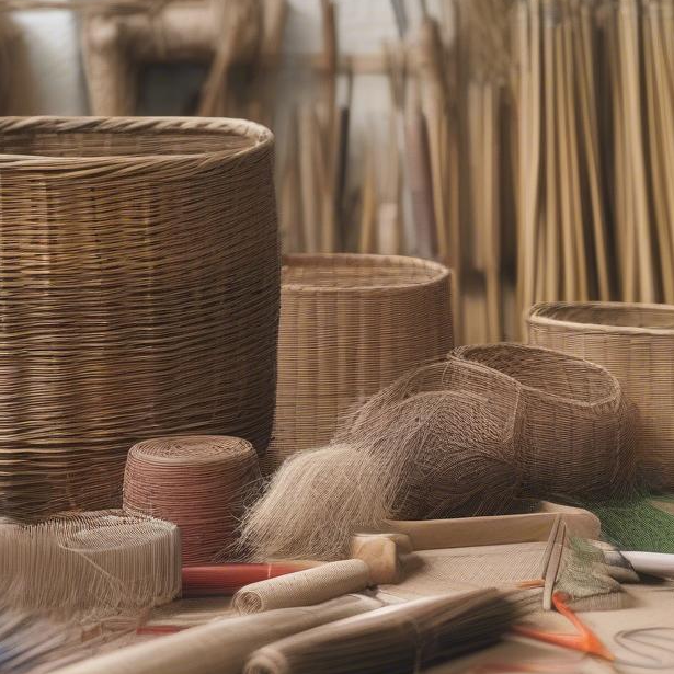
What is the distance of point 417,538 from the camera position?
3.94 ft

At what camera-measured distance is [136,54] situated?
8.49 feet

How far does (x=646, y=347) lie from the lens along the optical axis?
1490mm

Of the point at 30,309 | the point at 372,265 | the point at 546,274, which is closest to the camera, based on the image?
the point at 30,309

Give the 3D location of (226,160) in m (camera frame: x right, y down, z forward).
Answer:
(-0.10, -0.16, 1.18)

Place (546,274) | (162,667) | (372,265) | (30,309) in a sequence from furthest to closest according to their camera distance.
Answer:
(546,274)
(372,265)
(30,309)
(162,667)

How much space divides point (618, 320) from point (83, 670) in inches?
46.0

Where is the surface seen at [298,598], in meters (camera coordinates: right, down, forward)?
(-0.03, 0.20, 1.00)

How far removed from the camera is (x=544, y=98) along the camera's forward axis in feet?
8.72

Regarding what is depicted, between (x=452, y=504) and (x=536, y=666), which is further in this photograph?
(x=452, y=504)

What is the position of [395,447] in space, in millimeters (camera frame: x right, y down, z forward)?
(57, 108, 1243)

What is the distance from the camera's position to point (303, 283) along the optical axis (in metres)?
1.88

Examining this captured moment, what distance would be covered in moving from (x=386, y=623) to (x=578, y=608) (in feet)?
0.71

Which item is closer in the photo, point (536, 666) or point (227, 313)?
point (536, 666)

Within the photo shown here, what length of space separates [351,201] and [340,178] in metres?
0.06

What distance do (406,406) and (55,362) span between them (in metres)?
0.35

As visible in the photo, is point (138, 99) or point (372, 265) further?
point (138, 99)

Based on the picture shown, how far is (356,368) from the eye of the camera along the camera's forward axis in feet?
5.47

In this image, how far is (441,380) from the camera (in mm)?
1443

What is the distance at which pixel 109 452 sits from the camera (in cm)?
118

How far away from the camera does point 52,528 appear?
1024 mm

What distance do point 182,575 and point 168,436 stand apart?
163 mm

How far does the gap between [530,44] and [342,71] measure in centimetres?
42
